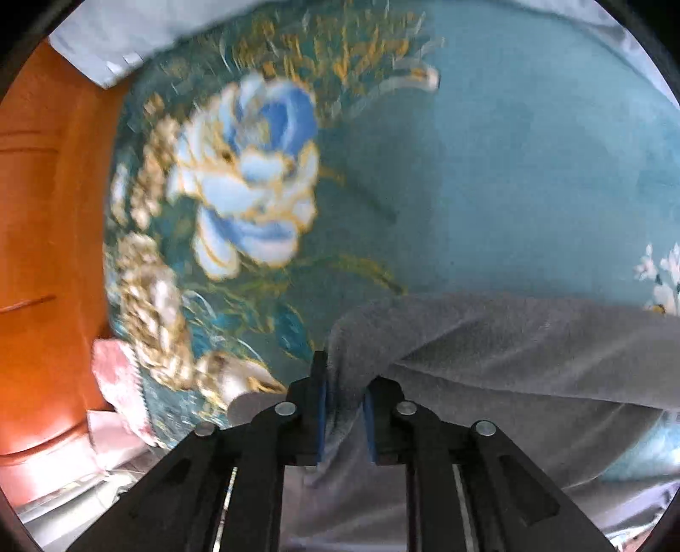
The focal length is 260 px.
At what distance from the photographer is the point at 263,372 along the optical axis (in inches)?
10.09

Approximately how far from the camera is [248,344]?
25.7 cm

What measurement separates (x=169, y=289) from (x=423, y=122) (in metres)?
0.338

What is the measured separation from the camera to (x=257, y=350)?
25.3cm

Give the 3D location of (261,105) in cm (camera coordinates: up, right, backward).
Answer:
(17.9, -7.6, -19.5)

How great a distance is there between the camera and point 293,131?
0.629ft

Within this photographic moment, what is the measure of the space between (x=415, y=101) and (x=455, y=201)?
0.084 metres

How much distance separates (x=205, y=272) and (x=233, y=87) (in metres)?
0.212

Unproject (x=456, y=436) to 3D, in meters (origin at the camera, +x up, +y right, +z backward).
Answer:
(-0.044, 0.036, -0.065)

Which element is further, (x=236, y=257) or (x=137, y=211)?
(x=137, y=211)

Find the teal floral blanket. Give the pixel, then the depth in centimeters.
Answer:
[488, 170], 14.5 centimeters

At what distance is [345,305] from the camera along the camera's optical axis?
20.9cm

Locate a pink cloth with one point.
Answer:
(117,382)

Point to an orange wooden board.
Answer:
(51, 237)

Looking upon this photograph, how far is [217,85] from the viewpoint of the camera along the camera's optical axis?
206 mm

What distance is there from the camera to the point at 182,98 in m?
0.227

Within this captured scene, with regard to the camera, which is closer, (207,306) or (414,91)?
(414,91)

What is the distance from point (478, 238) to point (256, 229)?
0.604 ft

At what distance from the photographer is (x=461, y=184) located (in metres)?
0.155

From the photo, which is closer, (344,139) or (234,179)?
(344,139)
